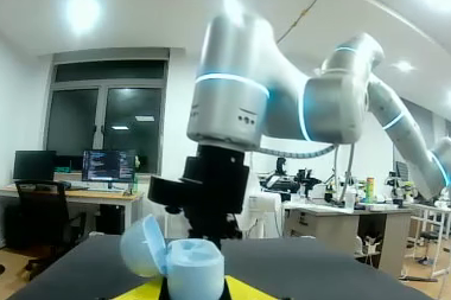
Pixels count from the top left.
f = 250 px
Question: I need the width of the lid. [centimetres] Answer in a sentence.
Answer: It's about 2.4 cm across.

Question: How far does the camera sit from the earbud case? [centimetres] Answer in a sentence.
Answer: It's 11.0 cm away.

